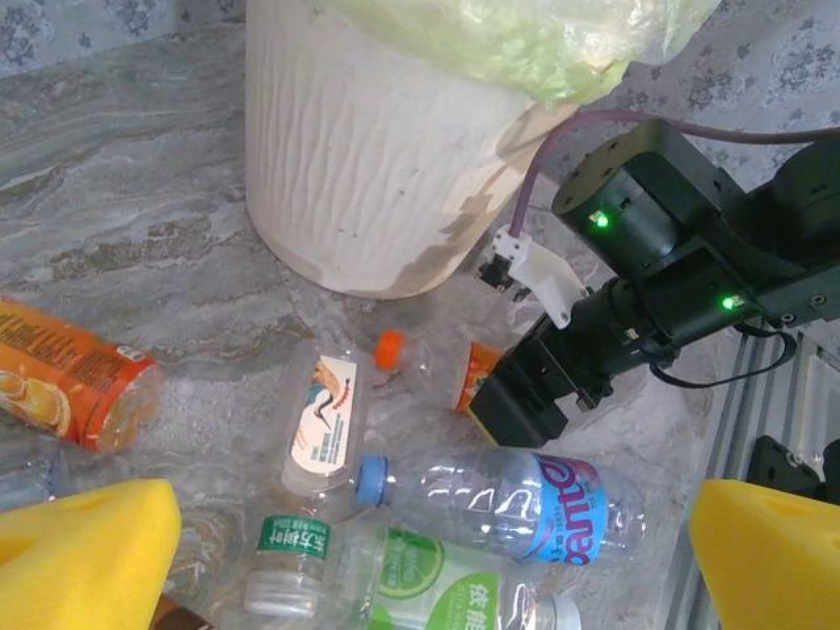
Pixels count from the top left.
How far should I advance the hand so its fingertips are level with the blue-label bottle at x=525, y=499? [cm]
17.9 cm
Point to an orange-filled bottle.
x=66, y=381
